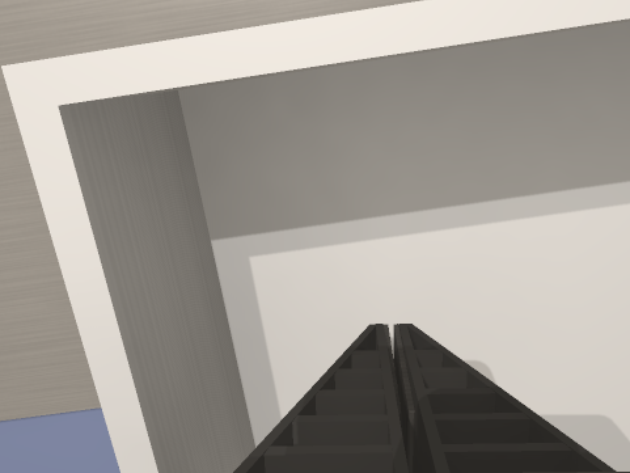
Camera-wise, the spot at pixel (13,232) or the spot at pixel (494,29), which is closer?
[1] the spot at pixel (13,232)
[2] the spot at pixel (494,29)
[2] the spot at pixel (494,29)
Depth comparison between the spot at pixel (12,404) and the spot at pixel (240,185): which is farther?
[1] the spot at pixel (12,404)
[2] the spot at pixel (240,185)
[1] the spot at pixel (12,404)
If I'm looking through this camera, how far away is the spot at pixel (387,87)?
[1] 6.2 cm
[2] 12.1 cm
[2] 12.1 cm
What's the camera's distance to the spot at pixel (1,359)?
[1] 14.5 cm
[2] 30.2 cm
[1] 14.5 cm
